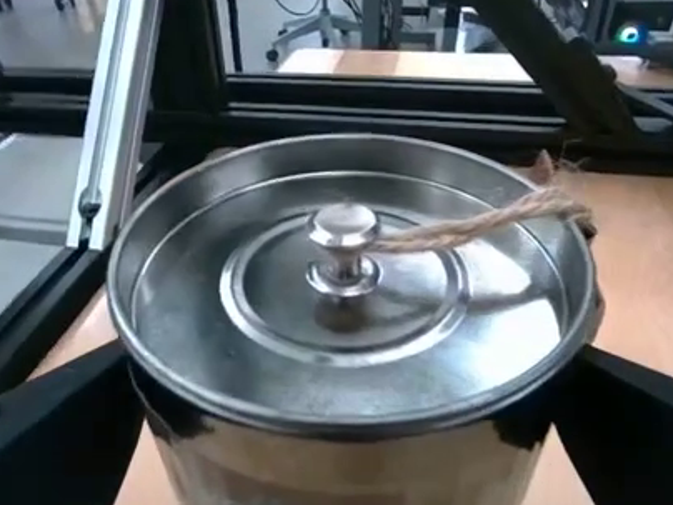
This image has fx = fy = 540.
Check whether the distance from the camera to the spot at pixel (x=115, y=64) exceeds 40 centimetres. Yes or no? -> No
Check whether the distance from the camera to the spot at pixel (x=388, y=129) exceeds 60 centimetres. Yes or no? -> No
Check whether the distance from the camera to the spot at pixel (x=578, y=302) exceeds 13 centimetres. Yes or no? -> No
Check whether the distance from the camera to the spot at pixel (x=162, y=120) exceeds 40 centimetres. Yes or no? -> No
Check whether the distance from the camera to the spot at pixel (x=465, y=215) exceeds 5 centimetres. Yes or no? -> Yes
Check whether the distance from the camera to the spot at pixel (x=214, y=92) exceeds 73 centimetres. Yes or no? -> No
